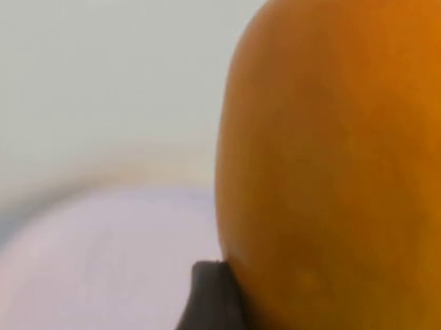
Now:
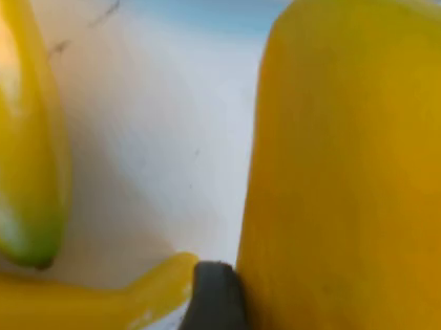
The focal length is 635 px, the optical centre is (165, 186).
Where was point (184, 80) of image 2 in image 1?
out of view
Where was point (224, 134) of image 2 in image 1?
out of view
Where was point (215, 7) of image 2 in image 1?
out of view
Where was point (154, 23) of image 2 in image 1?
out of view
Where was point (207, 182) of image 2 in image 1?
out of view
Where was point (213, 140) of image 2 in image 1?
out of view
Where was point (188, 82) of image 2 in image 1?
out of view
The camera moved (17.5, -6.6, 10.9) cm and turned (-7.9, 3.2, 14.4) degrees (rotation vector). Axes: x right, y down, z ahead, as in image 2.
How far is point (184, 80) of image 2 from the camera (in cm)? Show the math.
In image 1: out of view, so can't triangulate
Depth ≈ 18.6 cm
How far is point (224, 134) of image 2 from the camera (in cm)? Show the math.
In image 1: out of view, so can't triangulate
Depth ≈ 19.2 cm
